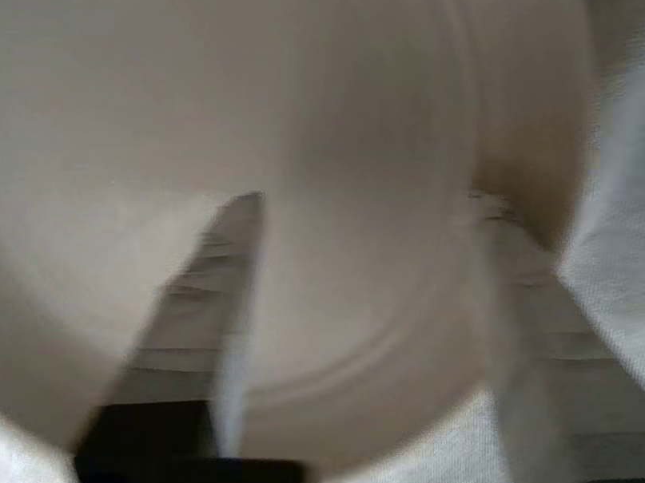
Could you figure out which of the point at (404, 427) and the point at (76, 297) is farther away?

Between the point at (76, 297) and the point at (404, 427), the one that lies farther from the camera is the point at (76, 297).

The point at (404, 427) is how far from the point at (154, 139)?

The actual distance between the point at (154, 139) and the point at (404, 427) is close to 0.107 m.

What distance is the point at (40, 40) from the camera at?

From where the picture was taken, the point at (40, 40) is about 0.140 m away.

